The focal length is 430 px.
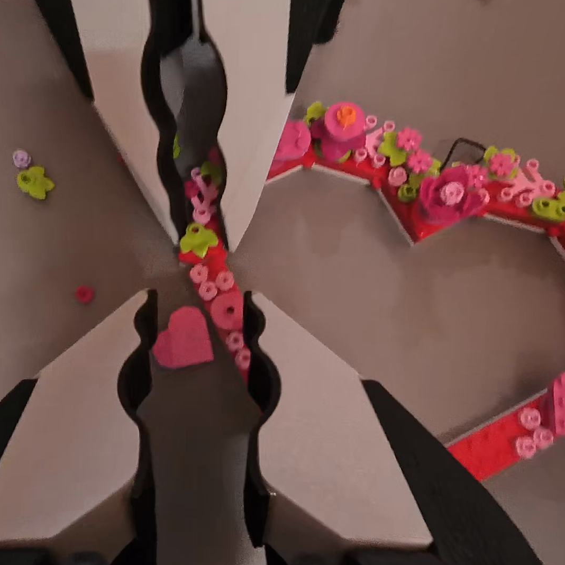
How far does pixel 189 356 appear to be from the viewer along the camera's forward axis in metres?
0.168

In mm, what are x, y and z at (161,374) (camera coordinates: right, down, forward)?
(-52, 40, 170)

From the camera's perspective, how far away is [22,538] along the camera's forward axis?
0.053m

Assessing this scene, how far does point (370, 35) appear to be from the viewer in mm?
234

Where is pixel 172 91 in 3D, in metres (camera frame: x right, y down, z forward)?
(-0.050, -0.080, 0.189)

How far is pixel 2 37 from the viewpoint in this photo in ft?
0.657

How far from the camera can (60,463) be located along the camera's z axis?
6.6 cm

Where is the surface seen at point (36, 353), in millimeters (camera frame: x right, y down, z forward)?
(-105, 31, 163)

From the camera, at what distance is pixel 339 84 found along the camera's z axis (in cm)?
22.4

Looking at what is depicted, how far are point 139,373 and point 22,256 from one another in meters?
0.116

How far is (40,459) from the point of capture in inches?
2.59

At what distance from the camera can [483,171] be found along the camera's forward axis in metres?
0.197

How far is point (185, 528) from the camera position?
15.5 cm
